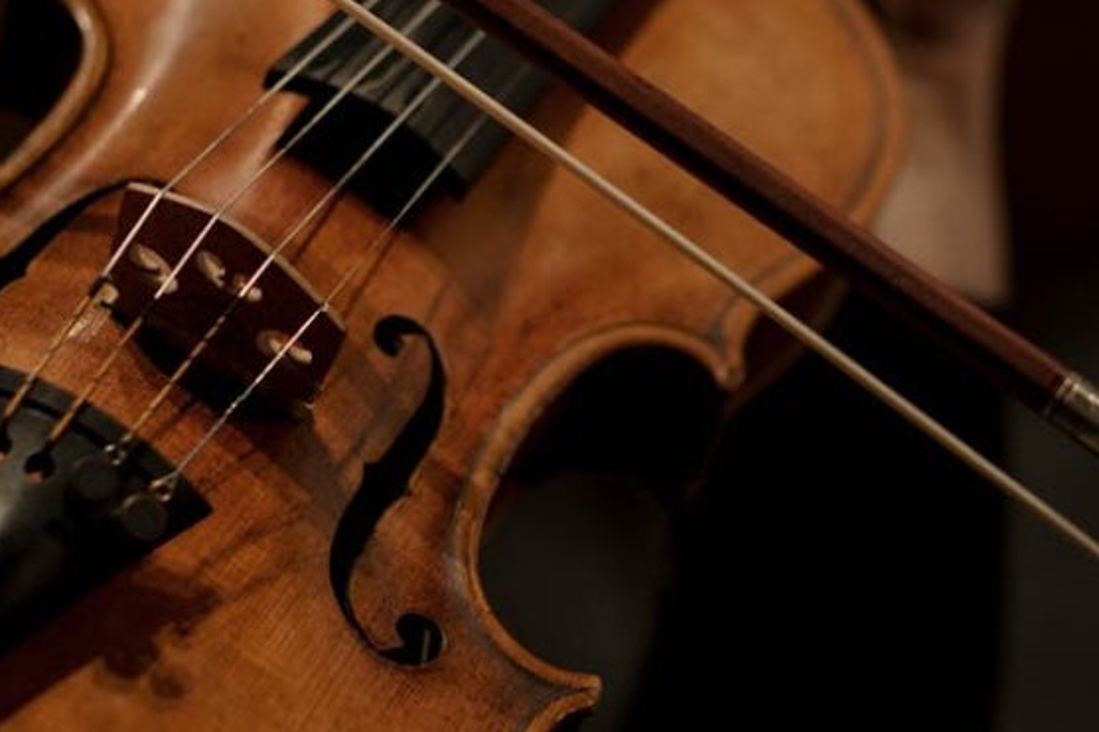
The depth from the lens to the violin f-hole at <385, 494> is 48.6 centimeters.
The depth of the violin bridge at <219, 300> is 47.1 centimeters.
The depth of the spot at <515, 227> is 53.8 centimeters.
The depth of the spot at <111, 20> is 53.6 centimeters.
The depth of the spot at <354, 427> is 48.6 centimeters.
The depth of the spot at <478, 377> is 51.2 centimeters.
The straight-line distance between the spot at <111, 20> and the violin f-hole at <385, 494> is 10.7 centimeters.
